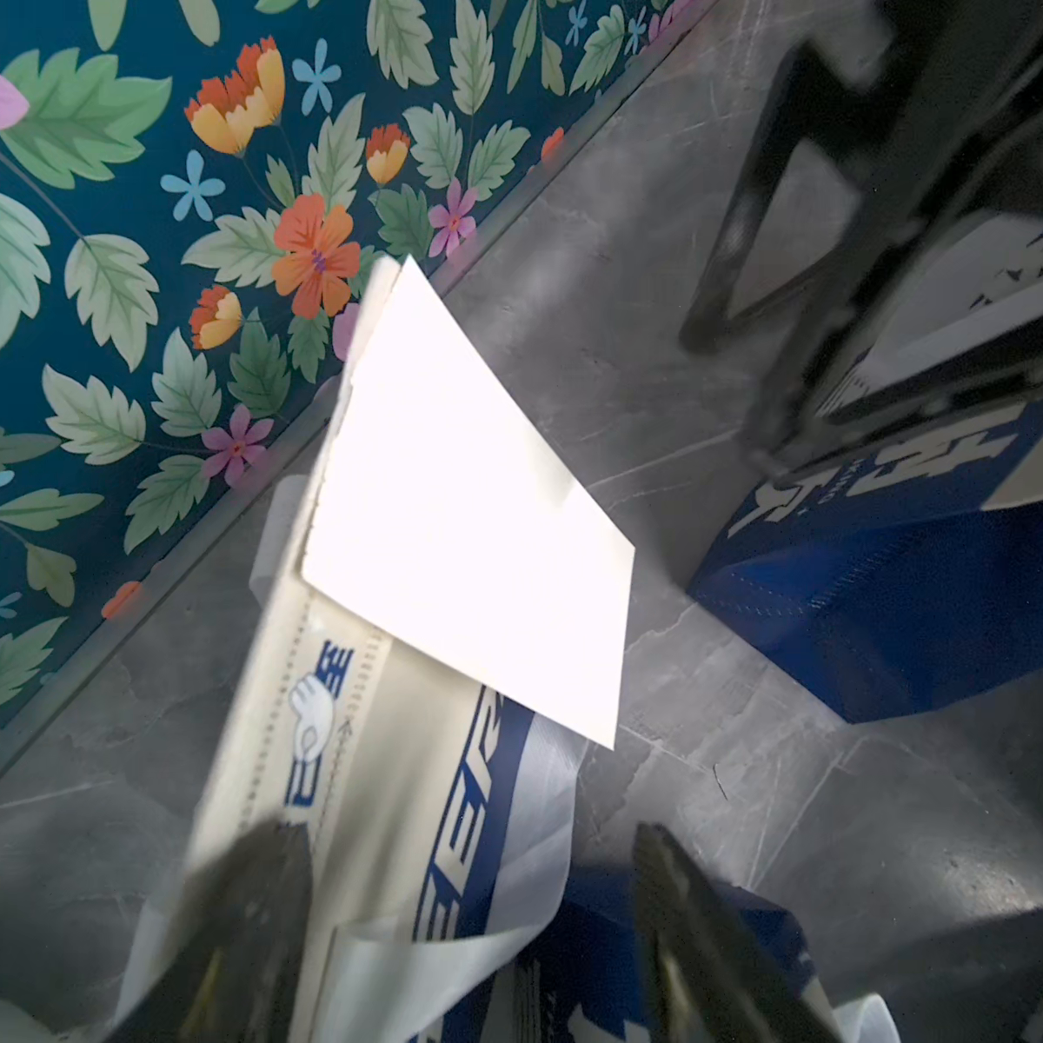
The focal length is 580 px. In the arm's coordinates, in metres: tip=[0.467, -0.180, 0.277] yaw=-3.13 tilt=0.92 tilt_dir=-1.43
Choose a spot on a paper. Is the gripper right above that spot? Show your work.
Paper: at (465, 545)
Going straight down, the gripper lands at: (535, 837)
Gap right in the picture ≈ -0.008 m
Gap up in the picture ≈ 0.063 m
Picture right, in the arm's axes = (cos(yaw), sin(yaw)) = (cos(-3.13), sin(-3.13)) = (-1.000, -0.012)
Picture up, in the arm's axes = (-sin(yaw), cos(yaw)) = (0.012, -1.000)
Move = gap right · picture right + gap up · picture up = -0.008 · (-1.000, -0.012) + 0.063 · (0.012, -1.000) = (0.009, -0.063) m
Target = tip + move = (0.467, -0.180) + (0.009, -0.063) = (0.476, -0.243) m
Distance to move = √(0.009² + (-0.063)²) = 0.064 m
Lined up (within 0.02 m)? 0.064 ≥ 0.02, so no
